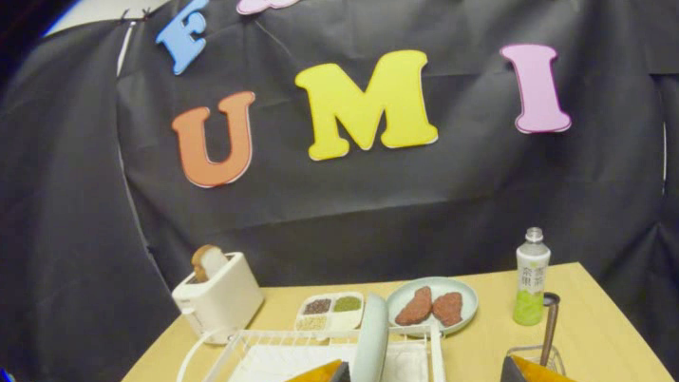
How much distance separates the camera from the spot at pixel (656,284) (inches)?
Around 20.5 in.
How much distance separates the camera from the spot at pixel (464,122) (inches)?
Around 28.3 in.
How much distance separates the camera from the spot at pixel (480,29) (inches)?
Around 25.7 in.
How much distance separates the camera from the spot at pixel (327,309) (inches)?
Around 25.5 in.
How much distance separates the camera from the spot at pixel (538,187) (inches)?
Around 27.3 in.
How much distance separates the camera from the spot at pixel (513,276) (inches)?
Around 24.6 in.
